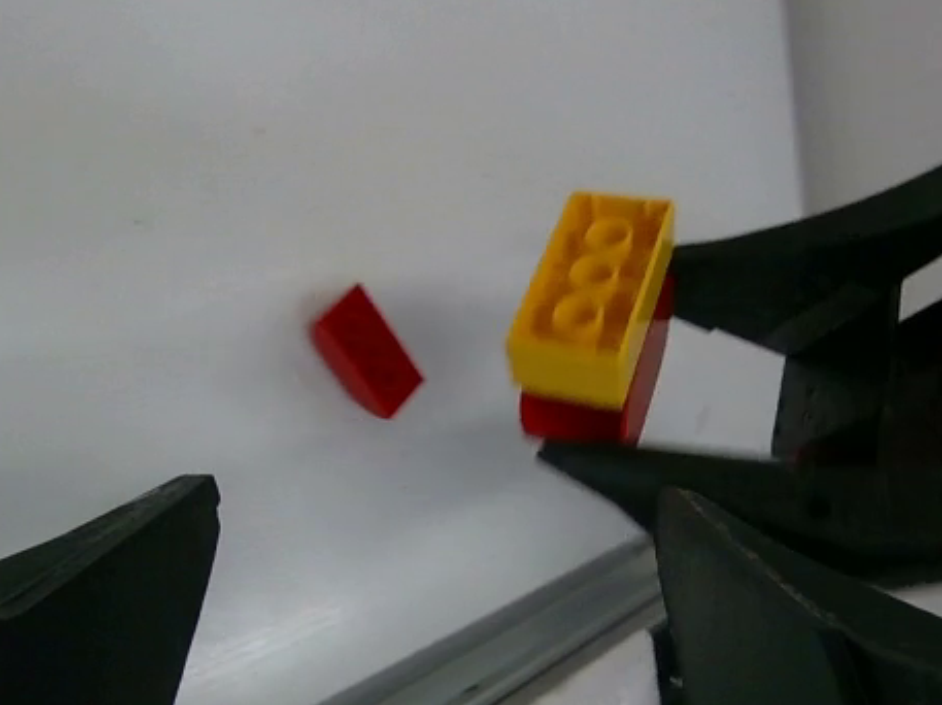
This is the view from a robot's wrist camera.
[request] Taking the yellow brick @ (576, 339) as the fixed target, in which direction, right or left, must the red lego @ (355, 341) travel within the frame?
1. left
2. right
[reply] 2.
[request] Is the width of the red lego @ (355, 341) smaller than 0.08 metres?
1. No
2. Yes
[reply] 2.
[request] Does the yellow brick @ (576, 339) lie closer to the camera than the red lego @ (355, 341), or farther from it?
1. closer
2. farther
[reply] 1.
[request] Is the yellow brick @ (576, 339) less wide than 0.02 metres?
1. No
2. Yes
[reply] 1.
